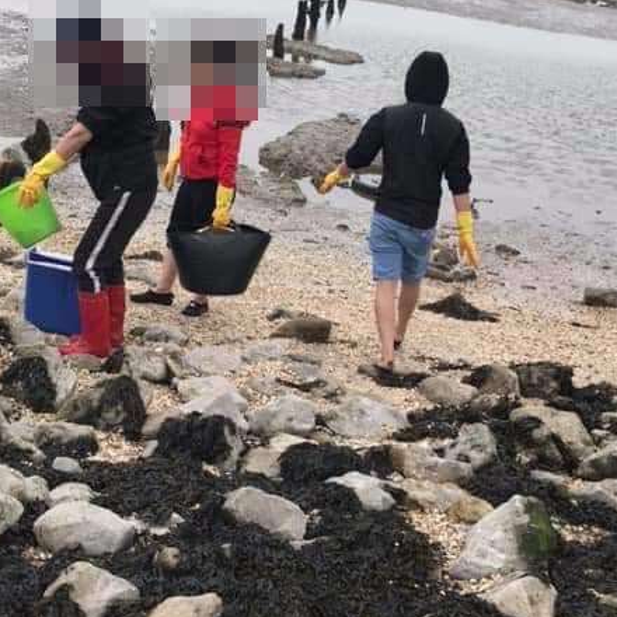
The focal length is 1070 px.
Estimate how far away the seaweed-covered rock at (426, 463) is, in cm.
495.3
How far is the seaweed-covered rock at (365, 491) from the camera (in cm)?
446.1
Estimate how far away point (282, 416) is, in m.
5.199
